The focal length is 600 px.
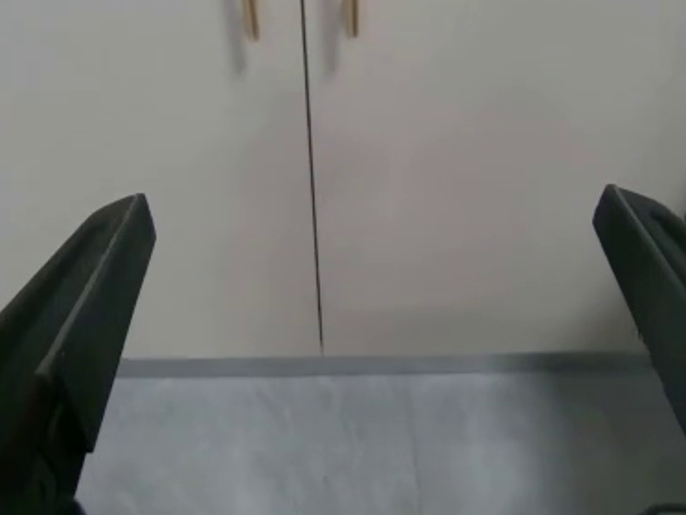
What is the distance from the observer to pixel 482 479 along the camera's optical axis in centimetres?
84.0

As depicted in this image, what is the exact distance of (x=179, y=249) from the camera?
69.1 centimetres

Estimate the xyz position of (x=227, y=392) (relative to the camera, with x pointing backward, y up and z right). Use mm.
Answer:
(-941, -211, -183)

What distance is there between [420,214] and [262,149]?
7.51 inches

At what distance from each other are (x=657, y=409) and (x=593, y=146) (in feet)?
1.645

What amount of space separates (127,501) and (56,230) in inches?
15.49

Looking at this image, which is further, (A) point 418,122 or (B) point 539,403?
(B) point 539,403

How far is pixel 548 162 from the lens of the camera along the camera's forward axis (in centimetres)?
62.5

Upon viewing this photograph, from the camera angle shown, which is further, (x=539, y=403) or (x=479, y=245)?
(x=539, y=403)

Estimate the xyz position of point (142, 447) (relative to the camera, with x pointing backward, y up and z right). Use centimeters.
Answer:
(-87.0, -27.7, -29.3)

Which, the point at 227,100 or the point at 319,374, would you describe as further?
the point at 319,374

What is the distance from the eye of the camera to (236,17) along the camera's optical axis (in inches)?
20.05

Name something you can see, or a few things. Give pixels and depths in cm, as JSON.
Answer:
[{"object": "cabinet doors", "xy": [484, 118], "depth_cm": 58.8}]

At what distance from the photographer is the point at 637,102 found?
0.578 metres

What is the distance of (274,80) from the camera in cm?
55.2

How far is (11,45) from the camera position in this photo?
0.514 meters

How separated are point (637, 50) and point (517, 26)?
11.7 centimetres

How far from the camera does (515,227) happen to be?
2.256 feet
